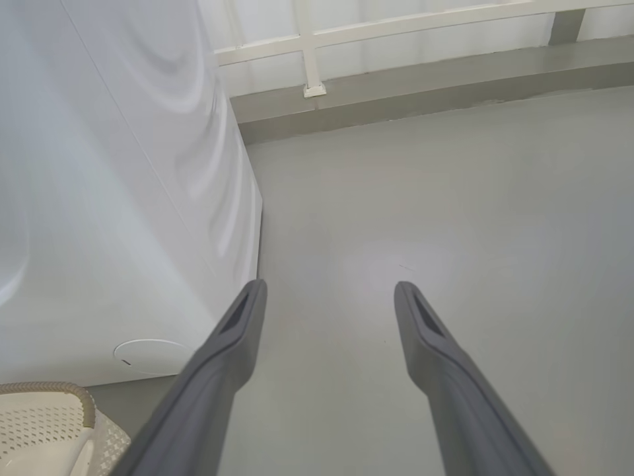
From where this photo was taken, how far away is the pale railing located at (427, 26)? 1.045 meters
What's the z-distance of the round white filter cap located at (152, 355) from the camera? 0.437 meters
what is distance of point (314, 147) to the camera 1.018 meters
Which object has the greater depth, point (440, 113) or point (199, 60)? Point (440, 113)
At what distance from the camera does point (284, 32) appear? 1.064 meters
Is the camera closer to point (116, 30) than to point (547, 22)? Return a boolean. True
